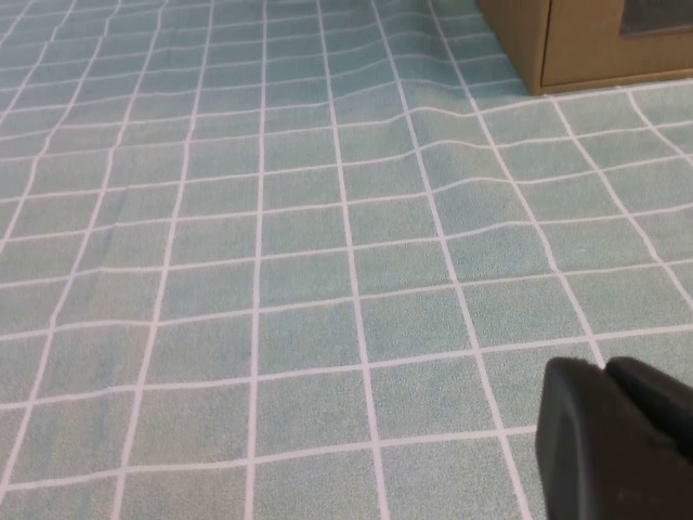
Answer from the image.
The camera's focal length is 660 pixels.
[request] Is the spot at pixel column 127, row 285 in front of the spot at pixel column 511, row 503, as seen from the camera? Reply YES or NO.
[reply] NO.
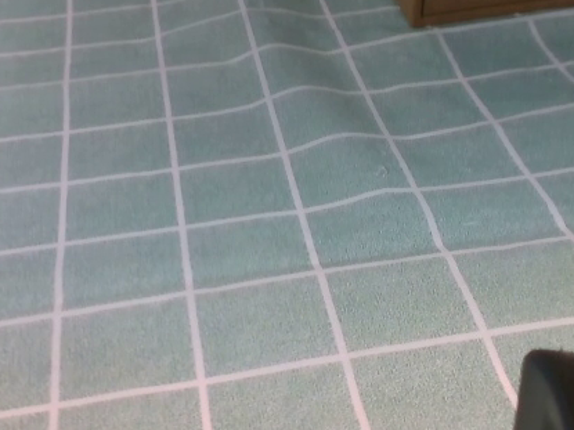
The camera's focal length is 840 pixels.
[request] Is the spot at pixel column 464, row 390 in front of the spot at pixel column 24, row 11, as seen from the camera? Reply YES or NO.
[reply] YES.
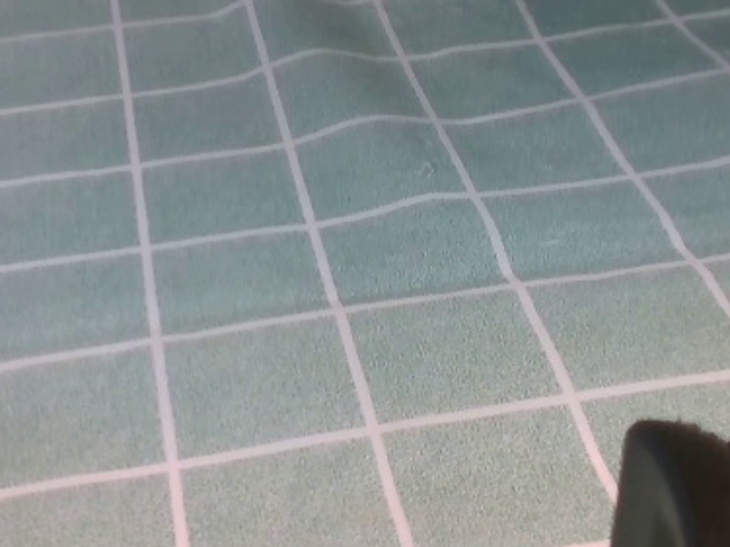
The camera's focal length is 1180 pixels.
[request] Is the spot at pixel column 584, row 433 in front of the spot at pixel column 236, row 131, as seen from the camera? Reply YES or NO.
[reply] YES.
